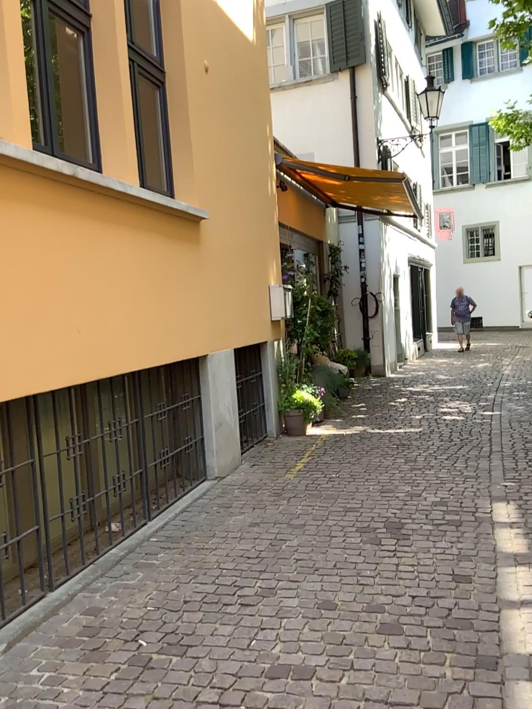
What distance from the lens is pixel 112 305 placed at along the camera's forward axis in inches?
168

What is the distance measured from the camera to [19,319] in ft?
10.9

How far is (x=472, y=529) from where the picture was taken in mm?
4303

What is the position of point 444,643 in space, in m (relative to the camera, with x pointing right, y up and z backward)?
(0.70, -1.14, -2.96)

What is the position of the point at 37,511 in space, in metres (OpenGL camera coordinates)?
(-1.08, -0.75, -3.63)

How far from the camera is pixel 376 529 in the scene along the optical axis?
4.41 m

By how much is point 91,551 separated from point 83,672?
51.9 inches

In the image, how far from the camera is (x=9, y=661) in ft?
9.79

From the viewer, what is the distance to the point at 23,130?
3490 millimetres

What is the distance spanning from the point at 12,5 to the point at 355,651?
3.11 metres

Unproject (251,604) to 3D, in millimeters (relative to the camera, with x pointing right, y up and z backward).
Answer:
(-64, -1129, -3427)

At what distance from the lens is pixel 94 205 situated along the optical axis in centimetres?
412

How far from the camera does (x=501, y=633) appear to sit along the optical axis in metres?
3.01

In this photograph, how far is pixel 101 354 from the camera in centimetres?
411
